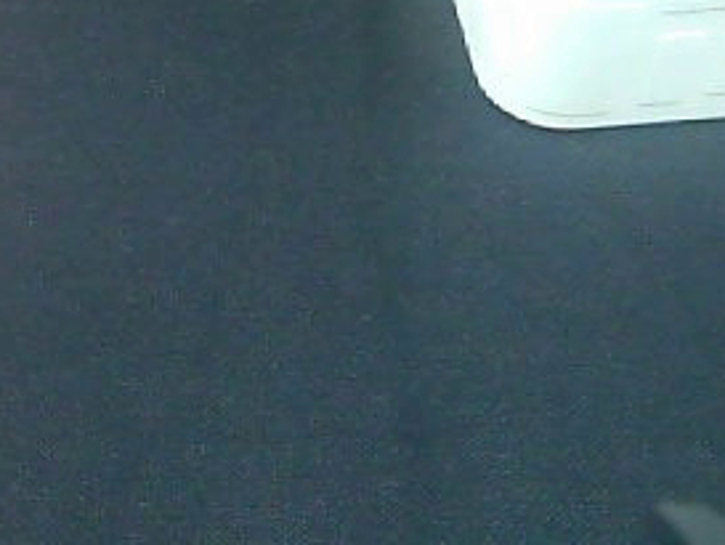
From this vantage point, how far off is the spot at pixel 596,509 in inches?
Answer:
15.5
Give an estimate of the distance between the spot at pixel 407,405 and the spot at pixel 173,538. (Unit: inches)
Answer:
3.3
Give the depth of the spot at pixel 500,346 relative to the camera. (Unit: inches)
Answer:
16.9
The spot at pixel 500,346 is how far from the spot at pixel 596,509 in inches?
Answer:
2.4
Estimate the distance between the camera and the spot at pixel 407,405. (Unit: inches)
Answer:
16.3
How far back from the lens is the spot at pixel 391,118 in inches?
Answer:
19.4
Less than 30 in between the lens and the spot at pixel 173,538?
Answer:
yes
